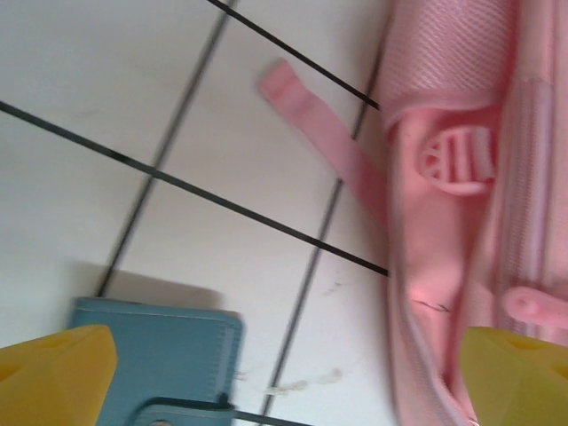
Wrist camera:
For the shortest reach from an image edge to the pink backpack at pixel (x=474, y=83), should the arm enter from the left or right edge?
right

If I pad the canvas so the pink backpack at pixel (x=474, y=83) ends up centred, which side needs the extra padding, right or left?
right

